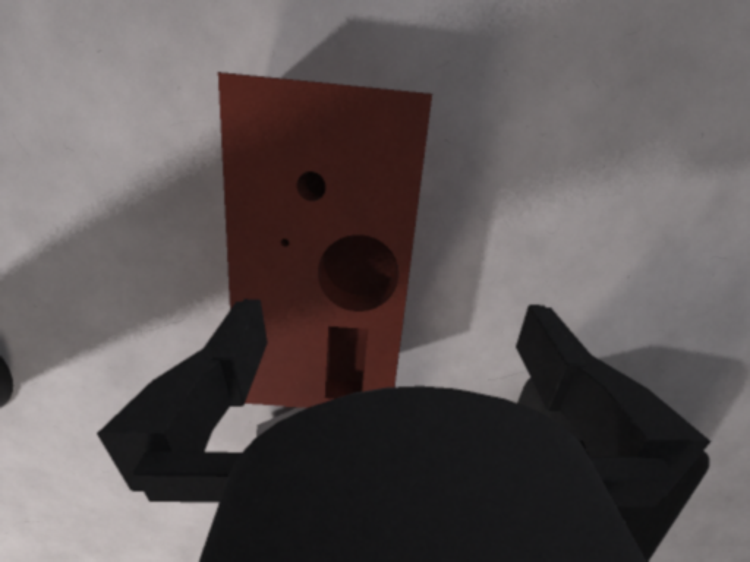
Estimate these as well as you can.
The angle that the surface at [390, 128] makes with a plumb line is 90°.
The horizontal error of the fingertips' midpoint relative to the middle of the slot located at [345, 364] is 69 millimeters.
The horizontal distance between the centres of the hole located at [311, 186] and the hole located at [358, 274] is 55 millimeters.
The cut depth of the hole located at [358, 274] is 27 millimeters.
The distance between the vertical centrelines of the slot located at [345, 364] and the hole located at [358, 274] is 61 millimeters.
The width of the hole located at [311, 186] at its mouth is 15 millimeters.
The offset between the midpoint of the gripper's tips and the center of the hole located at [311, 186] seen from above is 60 millimeters.
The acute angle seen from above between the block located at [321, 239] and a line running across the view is 85°.
